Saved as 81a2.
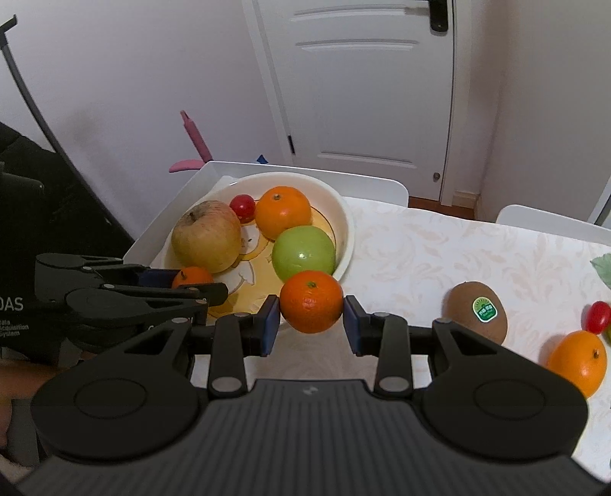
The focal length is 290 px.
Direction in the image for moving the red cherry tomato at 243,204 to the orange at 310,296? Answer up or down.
down
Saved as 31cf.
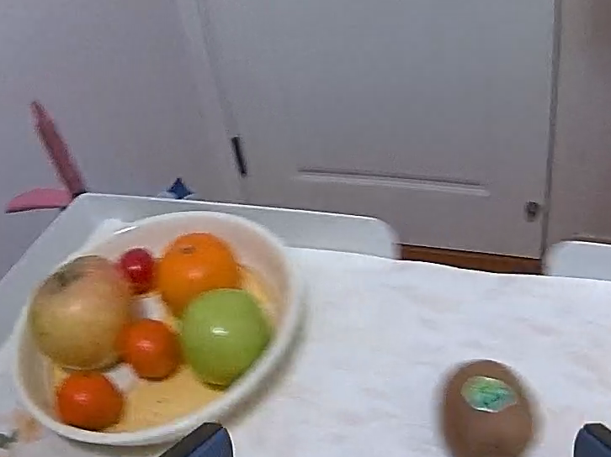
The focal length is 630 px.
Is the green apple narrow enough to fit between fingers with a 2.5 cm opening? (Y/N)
N
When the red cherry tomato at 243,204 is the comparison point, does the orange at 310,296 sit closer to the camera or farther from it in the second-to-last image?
closer
